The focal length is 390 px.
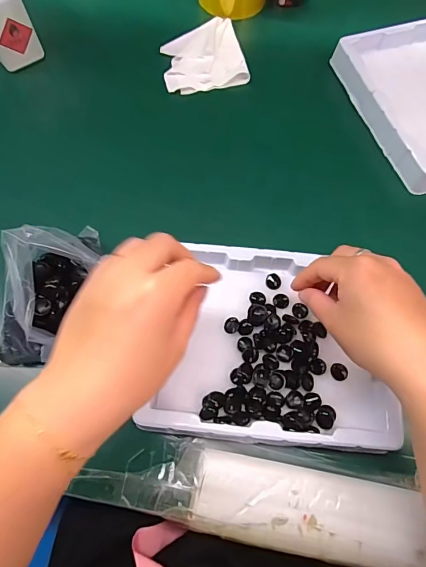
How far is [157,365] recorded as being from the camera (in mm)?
225

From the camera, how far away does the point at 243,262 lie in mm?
375

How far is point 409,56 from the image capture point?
0.502 metres

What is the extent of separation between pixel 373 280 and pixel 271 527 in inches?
8.25

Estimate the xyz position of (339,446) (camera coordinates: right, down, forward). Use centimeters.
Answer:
(10.1, 13.0, 31.0)

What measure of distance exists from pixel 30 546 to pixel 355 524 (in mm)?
238

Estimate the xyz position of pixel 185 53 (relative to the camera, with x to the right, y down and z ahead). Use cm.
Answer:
(-3.6, -30.1, 50.7)

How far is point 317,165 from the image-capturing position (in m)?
0.460

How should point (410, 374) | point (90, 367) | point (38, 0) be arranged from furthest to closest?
1. point (38, 0)
2. point (410, 374)
3. point (90, 367)

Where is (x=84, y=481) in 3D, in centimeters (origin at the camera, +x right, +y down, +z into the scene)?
(-10.6, 16.3, 31.9)

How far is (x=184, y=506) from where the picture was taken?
31.5 cm

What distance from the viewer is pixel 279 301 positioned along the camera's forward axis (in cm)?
36.8

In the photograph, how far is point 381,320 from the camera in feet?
0.834

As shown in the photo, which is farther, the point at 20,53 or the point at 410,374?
the point at 20,53

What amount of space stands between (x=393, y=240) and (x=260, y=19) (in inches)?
14.76

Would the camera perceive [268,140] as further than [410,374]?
Yes

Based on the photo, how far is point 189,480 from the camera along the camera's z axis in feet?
1.056

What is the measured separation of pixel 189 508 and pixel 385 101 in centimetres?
47.1

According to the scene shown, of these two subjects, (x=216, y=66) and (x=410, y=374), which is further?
(x=216, y=66)

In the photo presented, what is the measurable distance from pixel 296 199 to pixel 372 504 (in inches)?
12.49

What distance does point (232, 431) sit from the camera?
12.25 inches

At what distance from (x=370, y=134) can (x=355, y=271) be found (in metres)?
0.271

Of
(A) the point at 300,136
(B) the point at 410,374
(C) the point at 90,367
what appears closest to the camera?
(C) the point at 90,367
